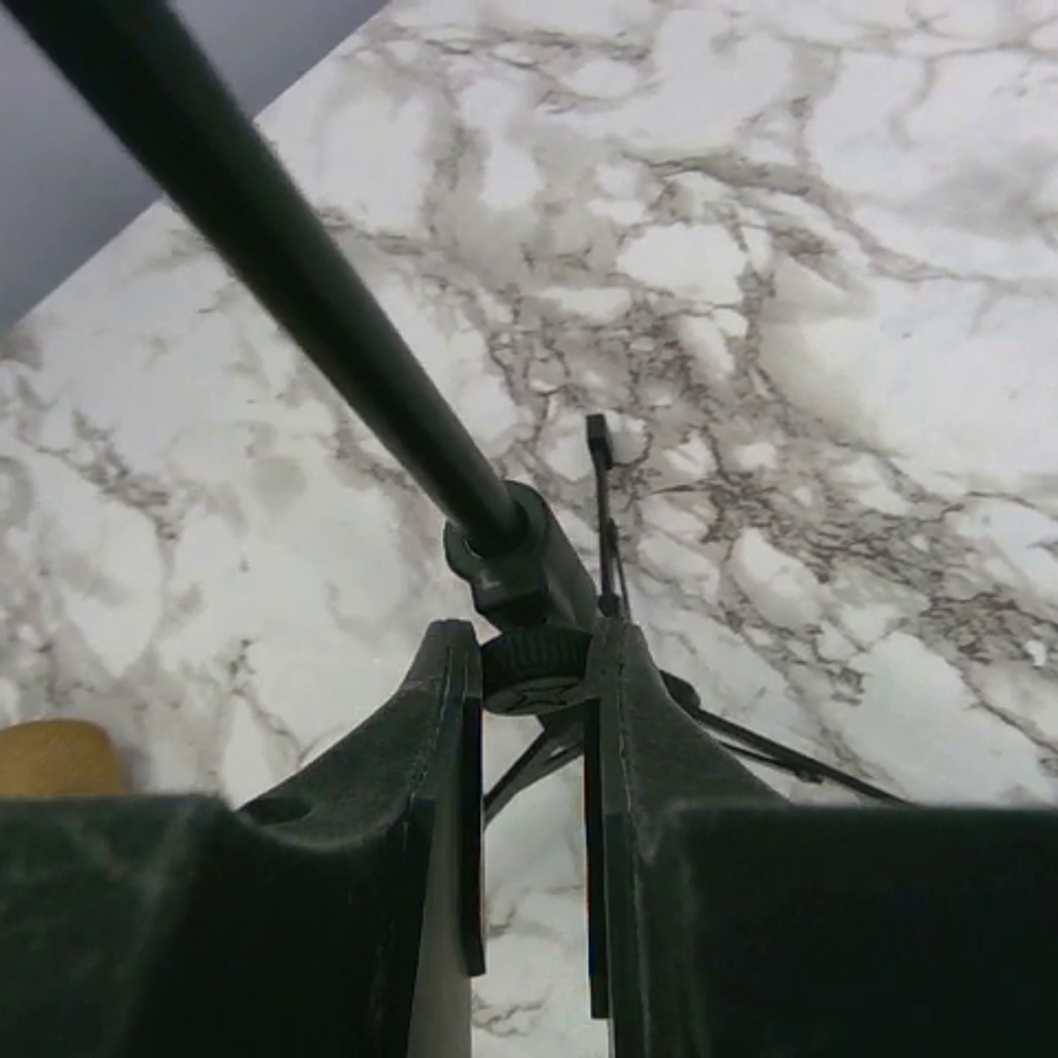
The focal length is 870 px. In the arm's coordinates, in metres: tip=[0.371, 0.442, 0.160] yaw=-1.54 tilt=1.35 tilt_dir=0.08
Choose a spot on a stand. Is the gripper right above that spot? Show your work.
Stand: at (281, 247)
Going straight down, the gripper lands at: (548, 648)
Offset right in the image ≈ -0.006 m
Offset up in the image ≈ 0.009 m
Image right, in the arm's axes = (cos(yaw), sin(yaw)) = (cos(-1.54), sin(-1.54)) = (0.031, -1.000)
Image up, in the arm's axes = (-sin(yaw), cos(yaw)) = (1.000, 0.031)
Move = offset right × image right + offset up × image up = -0.006 × (0.031, -1.000) + 0.009 × (1.000, 0.031) = (0.009, 0.006) m
Target = tip + move = (0.371, 0.442) + (0.009, 0.006) = (0.380, 0.448) m
Distance to move = √(0.009² + 0.006²) = 0.011 m
Lined up (within 0.02 m)? 0.011 < 0.02, so yes
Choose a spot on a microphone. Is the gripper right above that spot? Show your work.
Microphone: at (51, 757)
Going straight down, the gripper lands at: (548, 648)
Offset right in the image ≈ -0.195 m
Offset up in the image ≈ 0.015 m (measured in the arm's xy plane; from this camera angle, the point appears below the landing spot)
Image right, in the arm's axes = (cos(yaw), sin(yaw)) = (cos(-1.54), sin(-1.54)) = (0.031, -1.000)
Image up, in the arm's axes = (-sin(yaw), cos(yaw)) = (1.000, 0.031)
Move = offset right × image right + offset up × image up = -0.195 × (0.031, -1.000) + 0.015 × (1.000, 0.031) = (0.009, 0.195) m
Target = tip + move = (0.371, 0.442) + (0.009, 0.195) = (0.380, 0.637) m
Distance to move = √(0.009² + 0.195²) = 0.195 m
Lined up (within 0.02 m)? 0.195 ≥ 0.02, so no
